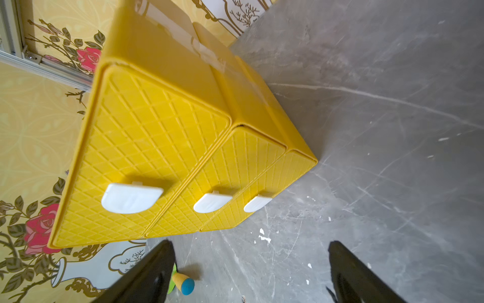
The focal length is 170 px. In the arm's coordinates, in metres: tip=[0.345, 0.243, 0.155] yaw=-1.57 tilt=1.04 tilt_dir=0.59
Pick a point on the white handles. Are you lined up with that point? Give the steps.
White handles: pixel (131, 197)
Going straight down, the gripper lands at: (337, 233)
Error right in the picture: about -0.079 m
Error up in the picture: about 0.027 m
Picture right, in the arm's axes = (cos(yaw), sin(yaw)) = (cos(-1.57), sin(-1.57)) = (0.001, -1.000)
Picture up, in the arm's axes = (-sin(yaw), cos(yaw)) = (1.000, 0.001)
Move = error right * picture right + error up * picture up = -0.079 * (0.001, -1.000) + 0.027 * (1.000, 0.001) = (0.027, 0.079) m
Goal = tip + move = (0.345, 0.243) + (0.027, 0.079) = (0.372, 0.322) m
Distance to move = sqrt(0.027^2 + 0.079^2) = 0.083 m
Lined up (within 0.02 m)? 0.083 >= 0.02, so no
